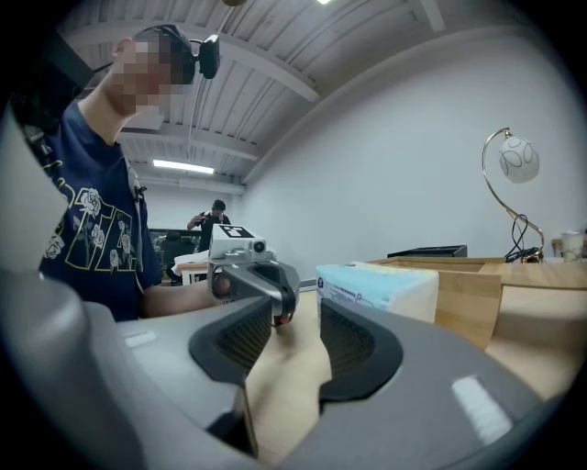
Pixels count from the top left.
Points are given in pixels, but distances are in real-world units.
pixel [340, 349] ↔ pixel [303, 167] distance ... 2.142 m
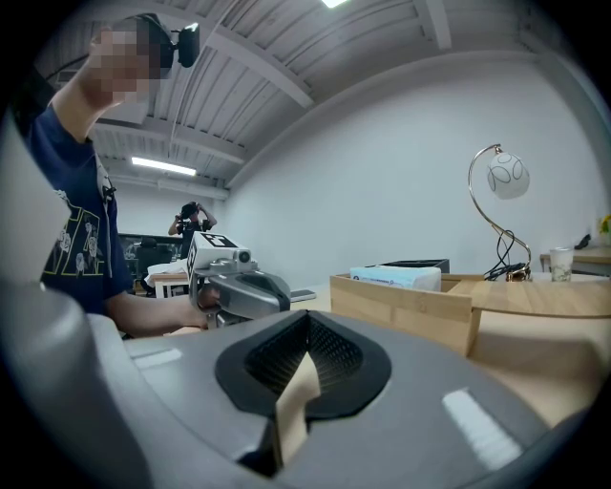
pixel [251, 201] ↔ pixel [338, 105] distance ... 2.155 m
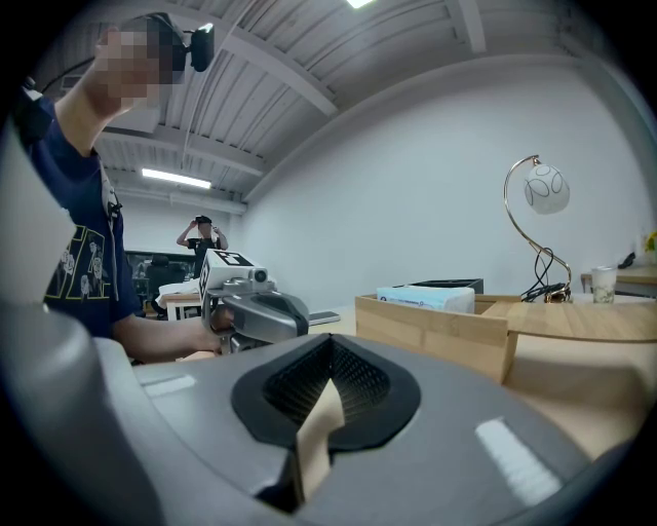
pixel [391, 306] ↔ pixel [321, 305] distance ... 1.630 m
